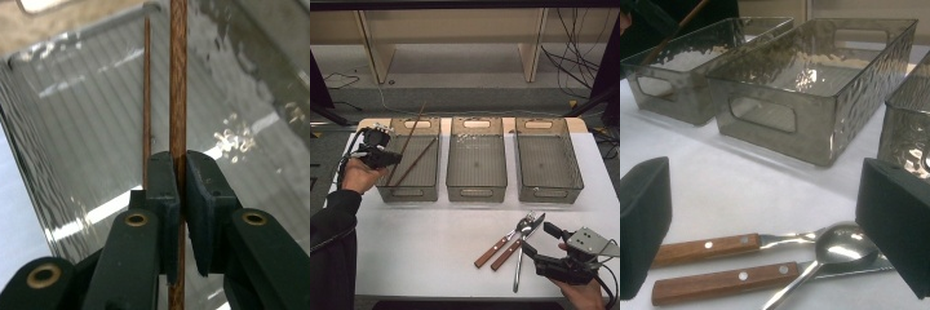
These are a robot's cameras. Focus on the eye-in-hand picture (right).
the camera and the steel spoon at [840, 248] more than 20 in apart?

No

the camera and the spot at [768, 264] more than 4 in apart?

Yes

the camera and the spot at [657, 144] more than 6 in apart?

Yes

